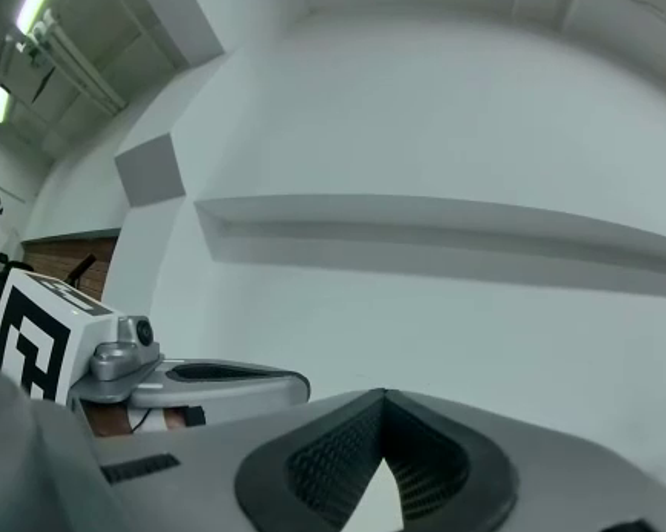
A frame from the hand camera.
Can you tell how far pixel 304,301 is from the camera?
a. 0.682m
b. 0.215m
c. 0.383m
a

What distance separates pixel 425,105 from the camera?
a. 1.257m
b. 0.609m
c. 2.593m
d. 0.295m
b

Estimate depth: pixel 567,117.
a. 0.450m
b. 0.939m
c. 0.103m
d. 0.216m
a

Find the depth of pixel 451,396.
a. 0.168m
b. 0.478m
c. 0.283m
b

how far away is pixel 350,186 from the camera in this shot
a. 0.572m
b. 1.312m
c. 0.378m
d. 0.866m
a

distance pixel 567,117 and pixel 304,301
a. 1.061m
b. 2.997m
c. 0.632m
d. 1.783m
a

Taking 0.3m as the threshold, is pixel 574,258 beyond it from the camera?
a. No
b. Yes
b

